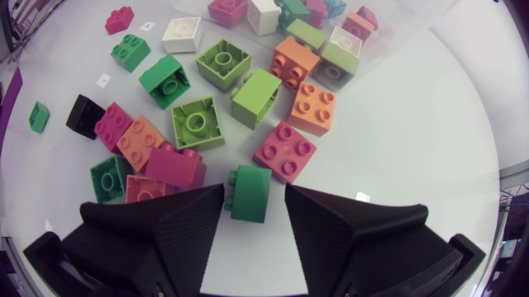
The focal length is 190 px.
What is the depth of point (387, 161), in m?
0.146
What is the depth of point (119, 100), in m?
0.143
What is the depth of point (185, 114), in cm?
12.9
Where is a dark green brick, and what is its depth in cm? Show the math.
Position in the image: (250, 192)
Edge pixels: (243, 220), (251, 166)
Span in the image = sqrt((251 - 243)^2 + (220 - 166)^2) = 55 px
Physical span: about 3.1 cm
Distance from the camera = focal length * physical span / span in the image = 190 * 3.1 / 55 = 10.7 cm
